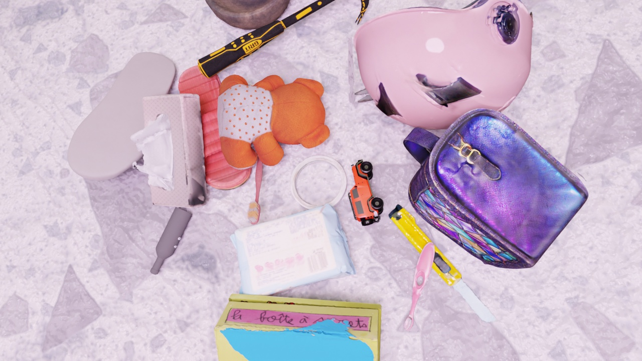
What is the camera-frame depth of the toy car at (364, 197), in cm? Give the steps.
Edges: (357, 160), (376, 222)
Real span parallel to the image plane ≈ 10.0 cm
Span in pixels = sqrt((376 - 357)^2 + (222 - 160)^2) = 65 px
Focal length ≈ 460 px
Depth = focal length * real span / span in pixels = 460 * 10.0 / 65 = 70.8 cm
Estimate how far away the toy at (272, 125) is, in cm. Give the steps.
Edges: (219, 131), (330, 131)
Real span parallel to the image plane ≈ 17.8 cm
Span in pixels = 330 - 219 = 111 px
Depth = focal length * real span / span in pixels = 460 * 17.8 / 111 = 73.8 cm
